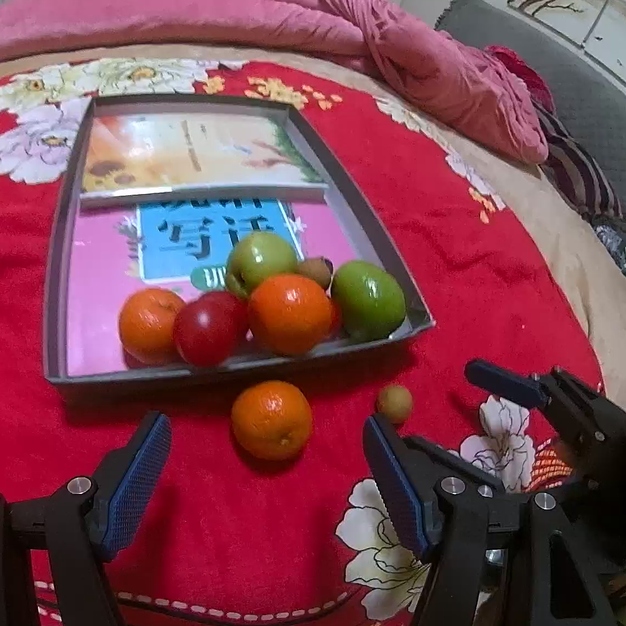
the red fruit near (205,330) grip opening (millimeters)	29
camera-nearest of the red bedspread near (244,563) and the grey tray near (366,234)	red bedspread
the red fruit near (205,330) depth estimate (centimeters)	14.2
